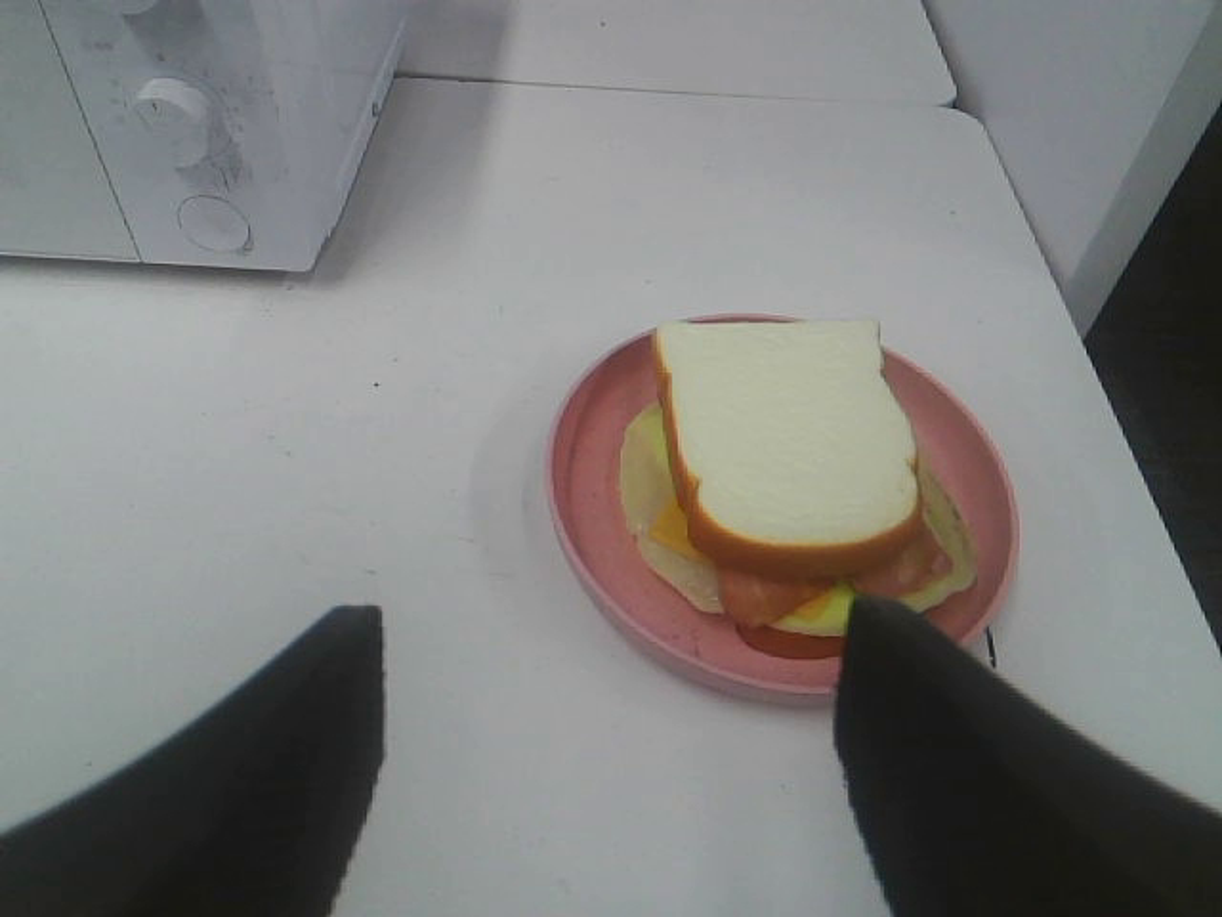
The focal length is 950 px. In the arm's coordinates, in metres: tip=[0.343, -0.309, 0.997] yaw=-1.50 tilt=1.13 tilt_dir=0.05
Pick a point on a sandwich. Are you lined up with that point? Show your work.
Sandwich: pixel (783, 430)
Spot straight below the gripper: below the picture
Error right in the picture ≈ 0.086 m
Error up in the picture ≈ 0.210 m
Picture right, in the arm's axes = (cos(yaw), sin(yaw)) = (cos(-1.50), sin(-1.50)) = (0.071, -0.997)
Picture up, in the arm's axes = (-sin(yaw), cos(yaw)) = (0.997, 0.071)
Move = error right · picture right + error up · picture up = 0.086 · (0.071, -0.997) + 0.210 · (0.997, 0.071) = (0.215, -0.071) m
New position = tip + move = (0.343, -0.309) + (0.215, -0.071) = (0.558, -0.380) m
Distance to move = √(0.215² + (-0.071)²) = 0.226 m
Lined up (within 0.02 m)? 0.226 ≥ 0.02, so no
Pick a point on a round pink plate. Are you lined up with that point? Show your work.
Round pink plate: pixel (592, 497)
Spot straight below the gripper: below the picture
Error right in the picture ≈ 0.010 m
Error up in the picture ≈ 0.213 m
Picture right, in the arm's axes = (cos(yaw), sin(yaw)) = (cos(-1.50), sin(-1.50)) = (0.071, -0.997)
Picture up, in the arm's axes = (-sin(yaw), cos(yaw)) = (0.997, 0.071)
Move = error right · picture right + error up · picture up = 0.010 · (0.071, -0.997) + 0.213 · (0.997, 0.071) = (0.213, 0.005) m
New position = tip + move = (0.343, -0.309) + (0.213, 0.005) = (0.556, -0.304) m
Distance to move = √(0.213² + 0.005²) = 0.213 m
Lined up (within 0.02 m)? 0.213 ≥ 0.02, so no
